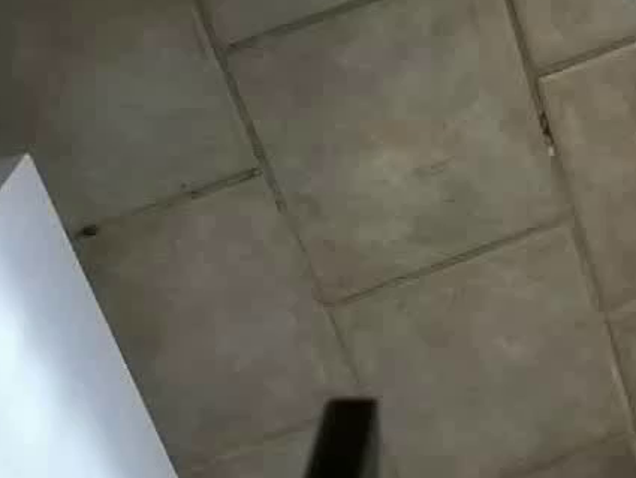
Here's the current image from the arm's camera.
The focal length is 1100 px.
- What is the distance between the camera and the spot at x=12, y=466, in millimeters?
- 799 millimeters
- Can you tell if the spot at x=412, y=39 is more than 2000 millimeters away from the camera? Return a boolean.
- False
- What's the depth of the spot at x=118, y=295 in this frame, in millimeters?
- 1253 millimeters
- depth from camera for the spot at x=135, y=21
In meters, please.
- 1.153 meters
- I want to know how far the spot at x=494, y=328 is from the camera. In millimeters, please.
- 1297 millimeters
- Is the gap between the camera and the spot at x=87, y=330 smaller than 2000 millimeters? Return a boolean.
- True
